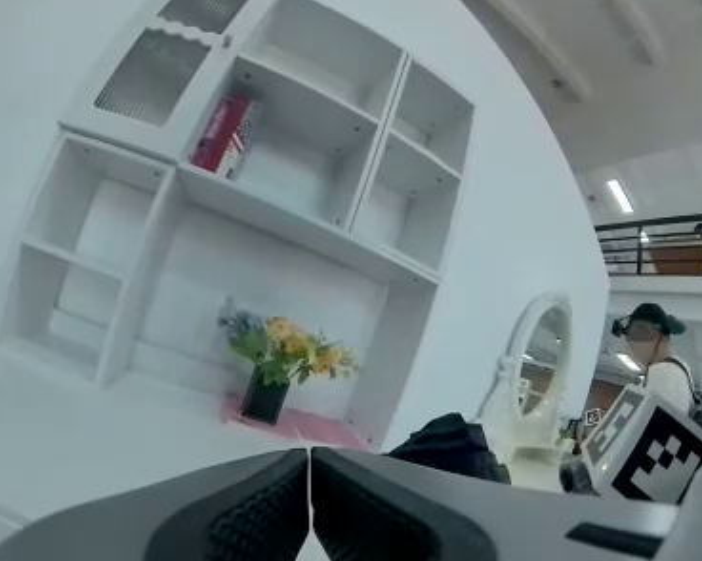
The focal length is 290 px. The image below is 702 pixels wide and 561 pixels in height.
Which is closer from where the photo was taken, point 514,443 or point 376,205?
point 376,205

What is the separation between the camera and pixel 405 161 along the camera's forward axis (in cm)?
83.7

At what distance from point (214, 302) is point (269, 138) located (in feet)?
1.75

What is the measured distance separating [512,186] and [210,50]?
1.35 metres

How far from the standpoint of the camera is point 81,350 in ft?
1.71

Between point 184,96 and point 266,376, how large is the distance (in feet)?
2.12

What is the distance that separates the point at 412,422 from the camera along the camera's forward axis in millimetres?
1037

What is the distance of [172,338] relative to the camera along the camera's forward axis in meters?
0.70

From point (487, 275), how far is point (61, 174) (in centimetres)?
146.4

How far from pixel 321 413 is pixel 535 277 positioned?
124.5 cm

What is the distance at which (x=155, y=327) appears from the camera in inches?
26.62

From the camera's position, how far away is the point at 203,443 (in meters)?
0.45

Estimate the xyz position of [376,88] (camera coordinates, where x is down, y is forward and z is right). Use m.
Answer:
(-0.629, 0.879, 0.100)

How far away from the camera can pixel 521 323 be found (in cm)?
132.1

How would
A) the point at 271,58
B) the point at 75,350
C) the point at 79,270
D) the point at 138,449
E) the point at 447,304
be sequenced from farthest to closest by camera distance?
the point at 447,304
the point at 271,58
the point at 79,270
the point at 75,350
the point at 138,449

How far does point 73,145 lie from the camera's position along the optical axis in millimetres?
437

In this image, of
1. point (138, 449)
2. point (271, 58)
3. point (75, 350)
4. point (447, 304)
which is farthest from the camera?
point (447, 304)

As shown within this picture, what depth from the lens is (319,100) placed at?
68.4cm

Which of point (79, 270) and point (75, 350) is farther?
point (79, 270)

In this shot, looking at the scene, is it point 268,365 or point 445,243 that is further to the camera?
point 445,243

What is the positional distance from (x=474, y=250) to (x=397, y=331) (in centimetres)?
56.2

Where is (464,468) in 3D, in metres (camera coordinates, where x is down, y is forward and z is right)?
(0.120, 0.164, 0.079)

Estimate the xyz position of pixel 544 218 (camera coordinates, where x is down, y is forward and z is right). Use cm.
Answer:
(-34.6, 145.9, 104.9)
